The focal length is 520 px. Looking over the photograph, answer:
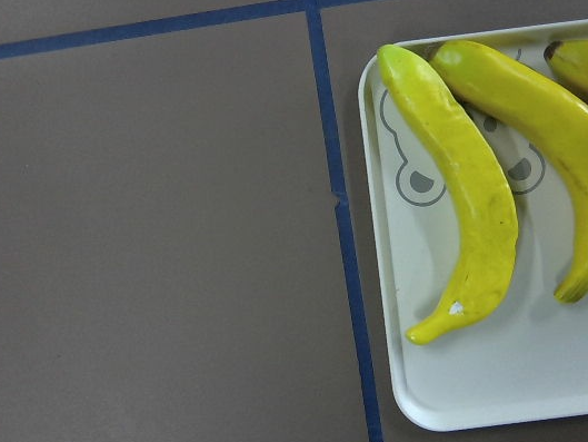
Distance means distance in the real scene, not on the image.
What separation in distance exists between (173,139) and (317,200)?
0.11 m

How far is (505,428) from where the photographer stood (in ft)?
1.20

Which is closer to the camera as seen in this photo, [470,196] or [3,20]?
[470,196]

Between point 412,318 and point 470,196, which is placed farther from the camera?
point 412,318

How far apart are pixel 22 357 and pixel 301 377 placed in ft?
0.66

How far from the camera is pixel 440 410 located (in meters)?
0.36

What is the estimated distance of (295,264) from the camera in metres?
0.36

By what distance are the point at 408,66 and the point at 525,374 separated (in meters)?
0.23

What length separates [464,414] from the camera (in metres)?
0.36

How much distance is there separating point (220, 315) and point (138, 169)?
11.8cm

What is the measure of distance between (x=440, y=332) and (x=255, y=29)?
9.44 inches

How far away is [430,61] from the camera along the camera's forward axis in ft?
1.08

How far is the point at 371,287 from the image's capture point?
0.36 meters

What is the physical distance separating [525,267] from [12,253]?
0.36 metres

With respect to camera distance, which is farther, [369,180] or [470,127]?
[369,180]

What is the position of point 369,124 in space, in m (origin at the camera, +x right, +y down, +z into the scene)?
(0.051, -0.066, 0.349)

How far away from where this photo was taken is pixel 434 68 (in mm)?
328

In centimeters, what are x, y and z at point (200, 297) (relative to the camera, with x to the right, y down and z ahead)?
(-6.6, 5.4, 36.9)

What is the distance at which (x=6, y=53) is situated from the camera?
36.1 cm

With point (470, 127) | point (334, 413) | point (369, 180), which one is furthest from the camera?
point (334, 413)

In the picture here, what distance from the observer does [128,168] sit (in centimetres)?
36.4

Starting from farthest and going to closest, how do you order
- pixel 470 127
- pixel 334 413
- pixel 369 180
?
pixel 334 413
pixel 369 180
pixel 470 127

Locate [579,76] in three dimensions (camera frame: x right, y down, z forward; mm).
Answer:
(181, -92, 322)
